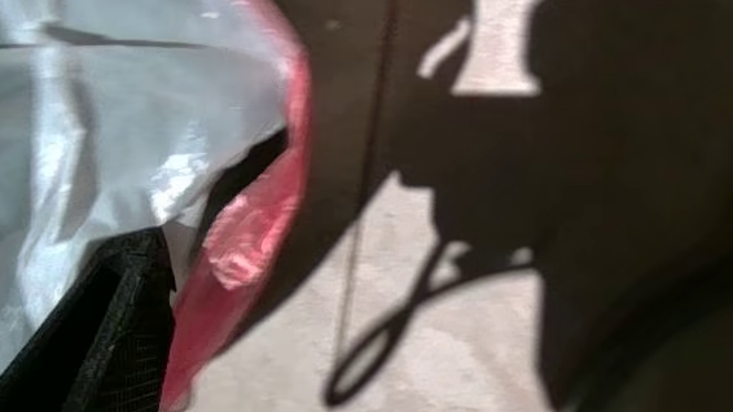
Input: depth of pixel (591, 372)
I need it in centimeters.
Output: 32.9 centimeters
Input: I want to know how far pixel (536, 336) is from pixel (614, 356). I need it in centimeters.
Output: 3.2 centimeters
Input: distance camera pixel (380, 228)
I need it in centimeters.
Output: 34.1 centimeters
Input: dist pixel (282, 312) to pixel (591, 372)? I need it in centimeters.
Output: 13.3 centimeters
Input: From the camera, how far is pixel (544, 108)? I need it in centimeters.
Output: 31.4 centimeters
Input: I need the actual distance from pixel (308, 311) to pixel (544, 108), not the on-screen one. I need it in centimeters.
Output: 13.1 centimeters
Input: So how far away from us is pixel (614, 356) in this picture? I need it in centimeters.
Output: 32.4 centimeters
Input: please estimate depth for pixel (282, 312)
I need it in centimeters.
Output: 36.1 centimeters
